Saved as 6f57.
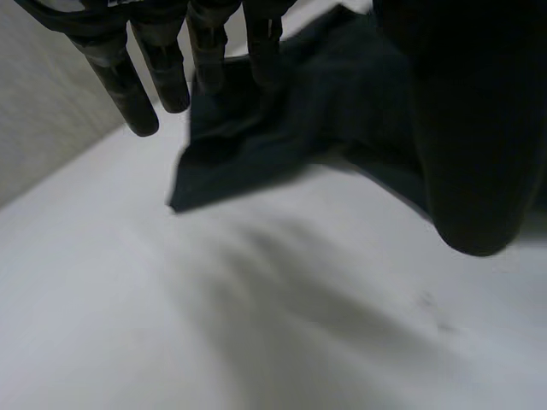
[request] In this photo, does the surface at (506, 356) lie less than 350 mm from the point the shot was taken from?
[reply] Yes.
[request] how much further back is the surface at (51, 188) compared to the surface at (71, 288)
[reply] About 245 mm.
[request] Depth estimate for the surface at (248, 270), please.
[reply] About 250 mm.
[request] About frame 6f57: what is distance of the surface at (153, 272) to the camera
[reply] About 281 mm.
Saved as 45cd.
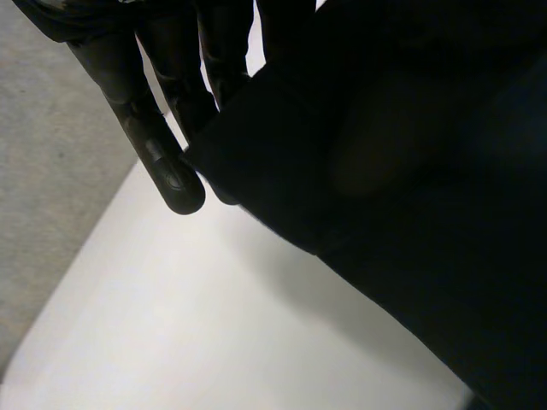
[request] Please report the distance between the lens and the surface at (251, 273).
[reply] About 240 mm.
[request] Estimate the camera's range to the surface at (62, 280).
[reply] About 543 mm.
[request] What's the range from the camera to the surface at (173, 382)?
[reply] About 239 mm.
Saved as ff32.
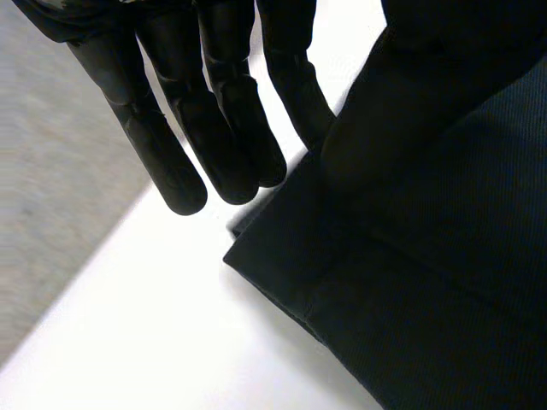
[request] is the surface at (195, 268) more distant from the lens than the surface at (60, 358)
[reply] No.
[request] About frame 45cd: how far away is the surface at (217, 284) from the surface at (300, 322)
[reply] About 89 mm.
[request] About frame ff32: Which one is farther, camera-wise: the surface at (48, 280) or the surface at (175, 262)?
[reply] The surface at (48, 280).
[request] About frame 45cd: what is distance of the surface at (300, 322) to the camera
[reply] About 193 mm.
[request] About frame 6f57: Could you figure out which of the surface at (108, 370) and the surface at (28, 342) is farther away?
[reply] The surface at (28, 342).
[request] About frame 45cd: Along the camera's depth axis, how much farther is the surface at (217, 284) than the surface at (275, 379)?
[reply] About 74 mm.
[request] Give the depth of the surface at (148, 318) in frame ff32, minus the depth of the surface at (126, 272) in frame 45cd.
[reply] -125 mm.
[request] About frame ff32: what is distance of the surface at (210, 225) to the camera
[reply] About 294 mm.
